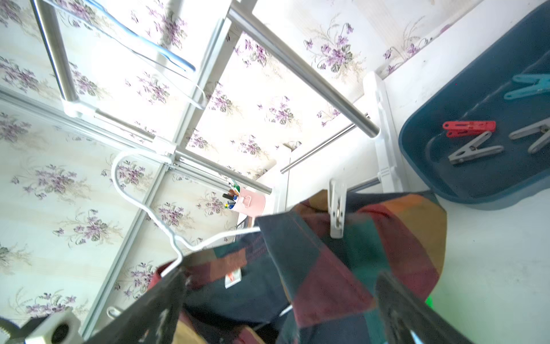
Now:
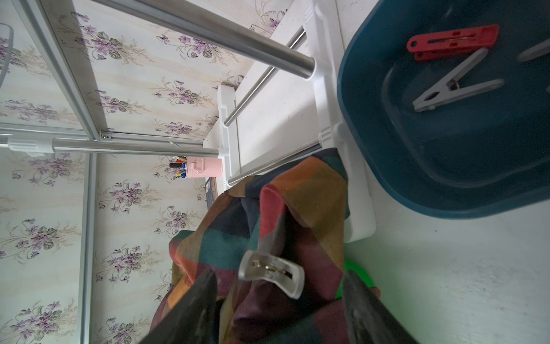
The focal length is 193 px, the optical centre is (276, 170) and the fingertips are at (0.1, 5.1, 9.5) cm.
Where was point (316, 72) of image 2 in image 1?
[380, 135]
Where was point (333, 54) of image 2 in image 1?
[389, 129]
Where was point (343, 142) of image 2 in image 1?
[397, 178]
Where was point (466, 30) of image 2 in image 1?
[477, 122]
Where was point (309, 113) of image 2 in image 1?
[363, 166]
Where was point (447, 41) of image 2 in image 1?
[466, 125]
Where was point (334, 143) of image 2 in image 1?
[391, 178]
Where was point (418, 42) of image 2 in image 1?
[449, 124]
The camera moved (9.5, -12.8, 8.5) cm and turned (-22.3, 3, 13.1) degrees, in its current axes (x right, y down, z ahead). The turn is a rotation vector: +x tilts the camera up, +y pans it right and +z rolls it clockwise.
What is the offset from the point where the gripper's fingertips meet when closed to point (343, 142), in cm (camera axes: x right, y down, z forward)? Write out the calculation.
In image 1: (397, 178)
Lens distortion: small
With the camera's turn undone = (397, 178) rotated by (22.3, -3, -13.1) degrees = (383, 72)
Parallax in y = 72 - 142 = -70 px
Pixels from centre = 72 - 170 = -98 px
Depth = (focal length * move down - pixels from centre * move ahead) / parallax = (193 * (-12.8) - (-98) * 8.5) / (-70) = (-2470.4 - (-833)) / (-70) = -1637.4 / (-70) = 23.4 cm
Right of the camera ~ 8.1 cm
Down from the camera ~ -3.2 cm
From the fingertips = (right, down, depth) - fingertips = (8.1, -3.2, 23.4) - (0.1, 5.1, 9.5) = (8.0, -8.3, 13.9) cm
Is that point where the fingertips would close? no
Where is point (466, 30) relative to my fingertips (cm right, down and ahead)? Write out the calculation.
In image 1: (477, 122)
Lens distortion: small
With the camera's turn undone = (477, 122) rotated by (22.3, -3, -13.1) degrees = (476, -23)
Parallax in y = -23 - 30 = -53 px
Pixels from centre = -23 - 170 = -193 px
Depth = (focal length * move down - pixels from centre * move ahead) / parallax = (193 * (-12.8) - (-193) * 8.5) / (-53) = (-2470.4 - (-1640.5)) / (-53) = -829.9 / (-53) = 15.7 cm
Right of the camera ~ 15.5 cm
Down from the camera ~ -10.7 cm
From the fingertips = (right, down, depth) - fingertips = (15.5, -10.7, 15.7) - (0.1, 5.1, 9.5) = (15.4, -15.8, 6.2) cm
Is that point where the fingertips would close? no
